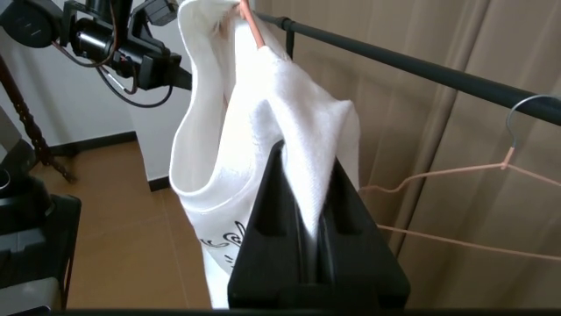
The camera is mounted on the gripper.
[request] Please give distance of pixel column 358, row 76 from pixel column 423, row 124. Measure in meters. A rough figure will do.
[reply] 0.31
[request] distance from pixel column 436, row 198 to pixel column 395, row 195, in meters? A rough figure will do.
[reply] 0.15
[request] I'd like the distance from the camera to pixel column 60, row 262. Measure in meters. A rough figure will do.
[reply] 0.48
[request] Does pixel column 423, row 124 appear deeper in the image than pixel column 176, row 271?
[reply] No
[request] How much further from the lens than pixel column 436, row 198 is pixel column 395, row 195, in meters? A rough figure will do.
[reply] 0.13
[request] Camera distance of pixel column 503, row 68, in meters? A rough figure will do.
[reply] 0.64
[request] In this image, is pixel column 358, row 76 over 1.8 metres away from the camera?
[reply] No
